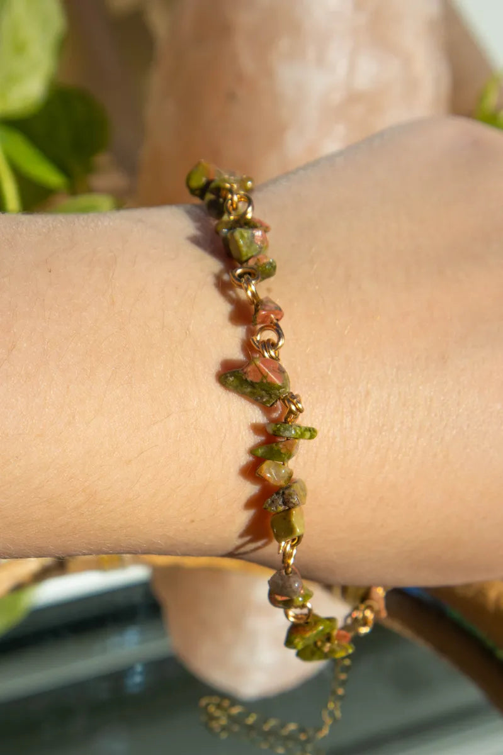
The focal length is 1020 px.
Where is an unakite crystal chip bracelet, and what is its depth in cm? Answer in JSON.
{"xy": [277, 472], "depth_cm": 15.2}
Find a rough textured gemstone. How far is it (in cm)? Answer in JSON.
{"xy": [259, 381], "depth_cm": 15.2}
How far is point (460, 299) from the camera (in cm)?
16.8
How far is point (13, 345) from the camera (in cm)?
14.8
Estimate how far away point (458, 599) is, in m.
0.18
